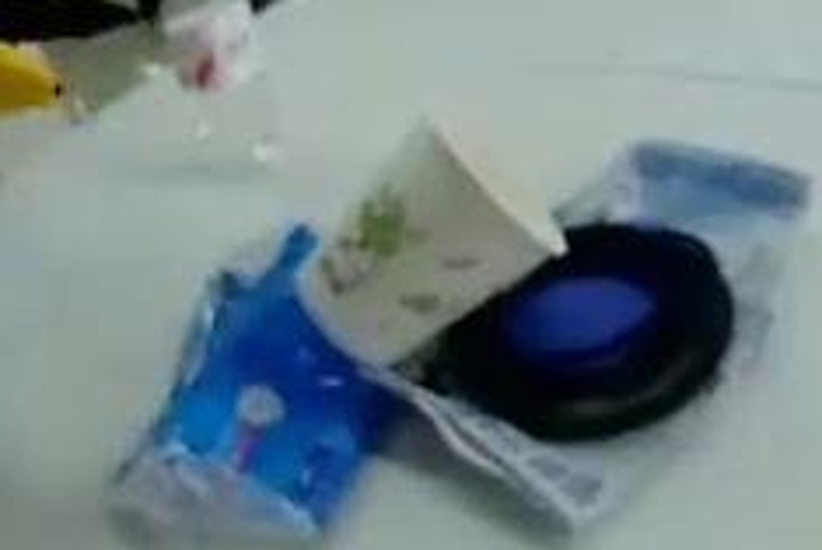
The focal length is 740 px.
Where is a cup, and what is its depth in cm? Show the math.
Location: (445, 232)
Opposite edges: (358, 202), (476, 306)
Span in the image = √((476 − 358)² + (306 − 202)²) = 157 px
Actual span ≈ 5.4 cm
Distance from the camera = focal length × actual span ÷ span in the image = 740 × 5.4 ÷ 157 = 25.5 cm
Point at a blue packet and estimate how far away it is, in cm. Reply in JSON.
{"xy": [253, 453], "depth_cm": 26.0}
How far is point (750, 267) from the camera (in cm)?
30.7
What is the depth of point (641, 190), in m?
0.357
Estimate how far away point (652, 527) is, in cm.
23.2
